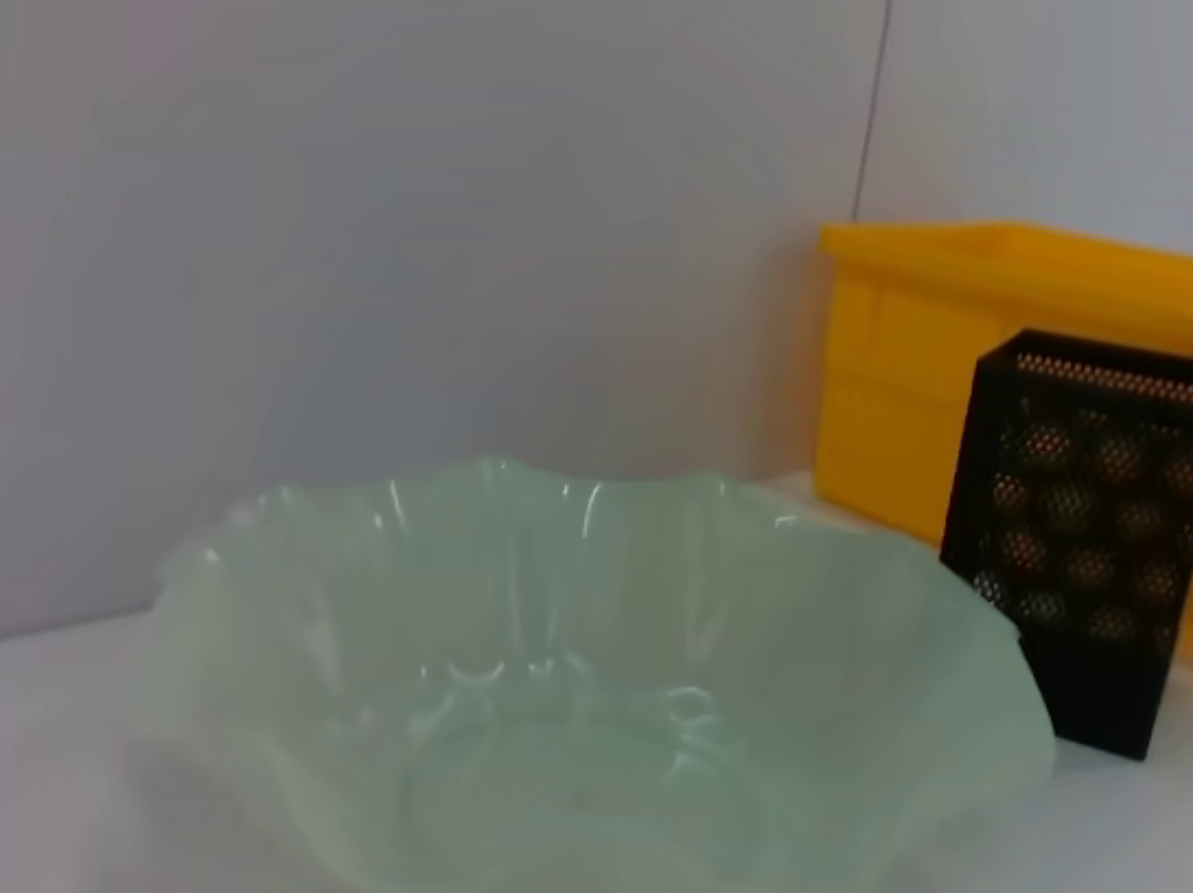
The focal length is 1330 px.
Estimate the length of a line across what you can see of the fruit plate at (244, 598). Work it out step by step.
Actual size ≈ 20.5 cm
Edge pixels: (145, 701), (1054, 747)
Apparent size = √((1054 - 145)² + (747 - 701)²) = 910 px
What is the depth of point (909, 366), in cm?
54.5
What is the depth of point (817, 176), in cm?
57.3
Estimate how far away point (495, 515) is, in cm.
41.1
